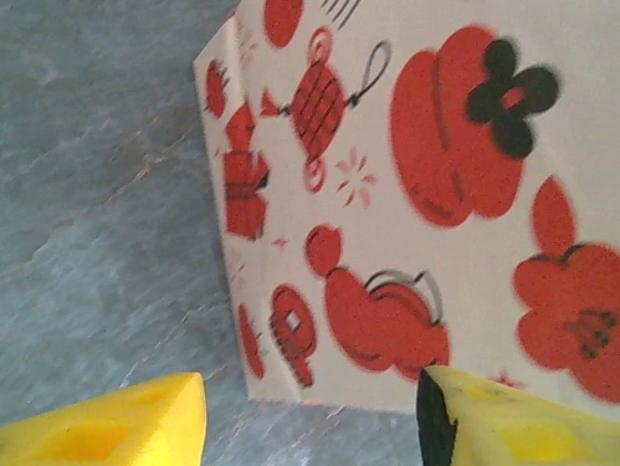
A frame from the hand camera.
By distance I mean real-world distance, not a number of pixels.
Distance (point column 481, row 287, point column 47, row 225): 21 centimetres.
point column 481, row 287 depth: 14 centimetres.
point column 486, row 387 / point column 27, row 456 distance: 7 centimetres.
nearer the camera, point column 398, row 98 or point column 80, row 10: Point column 398, row 98.
point column 47, row 225 camera depth: 24 centimetres.
